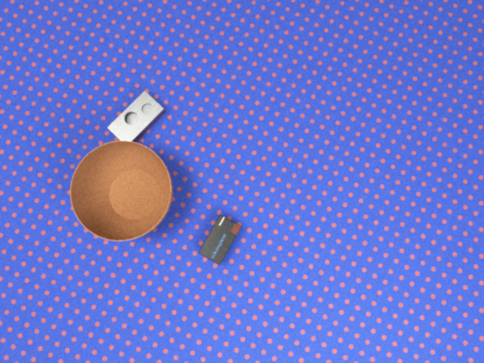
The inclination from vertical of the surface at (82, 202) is 14 degrees.
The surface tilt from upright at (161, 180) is 39 degrees.
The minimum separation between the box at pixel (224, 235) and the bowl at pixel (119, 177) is 69 millimeters.
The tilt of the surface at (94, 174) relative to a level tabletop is 63 degrees.
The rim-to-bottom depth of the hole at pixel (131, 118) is 13 millimeters.
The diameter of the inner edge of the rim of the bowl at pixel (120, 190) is 134 millimeters.
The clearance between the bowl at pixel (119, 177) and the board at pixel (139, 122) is 19 millimeters.
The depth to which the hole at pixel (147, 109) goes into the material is 5 millimeters.
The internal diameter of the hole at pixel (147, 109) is 18 millimeters.
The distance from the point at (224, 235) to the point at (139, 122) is 214 millimeters.
